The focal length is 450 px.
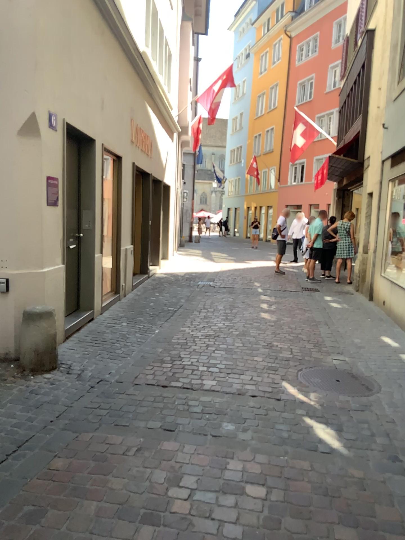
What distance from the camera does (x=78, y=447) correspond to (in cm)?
269

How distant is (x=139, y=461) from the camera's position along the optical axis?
100 inches

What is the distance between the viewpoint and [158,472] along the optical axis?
244 centimetres

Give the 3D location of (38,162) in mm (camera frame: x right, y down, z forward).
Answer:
(-1521, -975, 4113)

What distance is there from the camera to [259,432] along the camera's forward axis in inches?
118

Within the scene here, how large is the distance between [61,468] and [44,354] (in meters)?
1.64

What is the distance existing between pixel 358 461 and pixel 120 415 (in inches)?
62.9

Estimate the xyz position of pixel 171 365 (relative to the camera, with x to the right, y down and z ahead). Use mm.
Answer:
(-308, 915, 4238)

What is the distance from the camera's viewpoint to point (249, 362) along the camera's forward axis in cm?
443

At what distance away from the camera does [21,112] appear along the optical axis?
156 inches

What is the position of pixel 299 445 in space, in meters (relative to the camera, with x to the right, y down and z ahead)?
(0.61, 1.13, 2.86)

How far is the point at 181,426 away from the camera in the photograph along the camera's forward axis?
302cm

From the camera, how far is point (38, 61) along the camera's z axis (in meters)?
3.93

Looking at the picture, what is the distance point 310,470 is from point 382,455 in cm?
56

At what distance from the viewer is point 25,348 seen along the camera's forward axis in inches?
153

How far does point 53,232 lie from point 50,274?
42 centimetres

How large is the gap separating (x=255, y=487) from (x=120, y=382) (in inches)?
69.0
